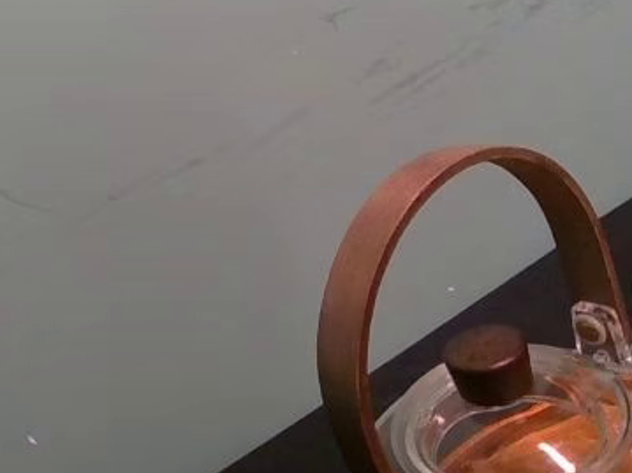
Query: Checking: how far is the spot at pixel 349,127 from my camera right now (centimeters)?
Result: 43.6 centimeters.
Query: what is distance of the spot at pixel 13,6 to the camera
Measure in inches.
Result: 13.5 inches.
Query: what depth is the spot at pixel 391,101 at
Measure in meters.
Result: 0.444 meters.
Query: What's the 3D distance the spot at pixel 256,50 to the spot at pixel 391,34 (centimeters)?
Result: 8.9 centimeters.
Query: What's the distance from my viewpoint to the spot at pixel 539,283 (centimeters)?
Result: 48.6 centimeters.
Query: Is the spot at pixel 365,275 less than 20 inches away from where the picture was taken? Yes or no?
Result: Yes.
